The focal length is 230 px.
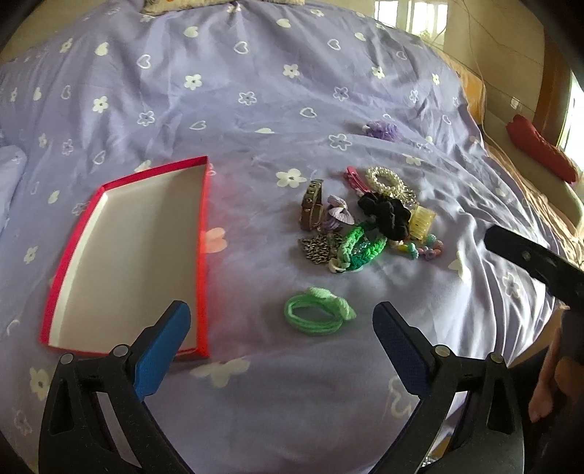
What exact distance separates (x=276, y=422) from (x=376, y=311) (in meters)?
0.09

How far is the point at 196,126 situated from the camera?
404mm

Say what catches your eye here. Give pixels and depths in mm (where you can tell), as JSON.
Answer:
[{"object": "light green hair tie", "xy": [318, 315]}, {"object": "red box", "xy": [203, 255], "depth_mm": 207}]

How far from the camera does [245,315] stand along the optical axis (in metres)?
0.18

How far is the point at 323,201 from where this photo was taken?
0.922 feet

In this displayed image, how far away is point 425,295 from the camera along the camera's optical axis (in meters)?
0.16

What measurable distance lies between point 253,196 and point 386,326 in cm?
23.7

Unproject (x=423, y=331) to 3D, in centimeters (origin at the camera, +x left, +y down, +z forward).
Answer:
(-10.9, 7.0, 13.7)

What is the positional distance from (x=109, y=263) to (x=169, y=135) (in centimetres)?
30.7

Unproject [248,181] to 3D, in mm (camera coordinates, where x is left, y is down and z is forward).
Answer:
(47, -84, 312)

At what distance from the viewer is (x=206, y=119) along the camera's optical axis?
41.9 cm

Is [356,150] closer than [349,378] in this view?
No

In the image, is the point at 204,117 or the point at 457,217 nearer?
the point at 457,217

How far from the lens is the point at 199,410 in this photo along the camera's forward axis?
10.0cm

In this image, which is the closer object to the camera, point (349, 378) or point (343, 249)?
point (349, 378)

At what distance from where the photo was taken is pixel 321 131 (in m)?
0.41

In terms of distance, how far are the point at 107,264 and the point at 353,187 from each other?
0.34 m

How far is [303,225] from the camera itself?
0.800 ft
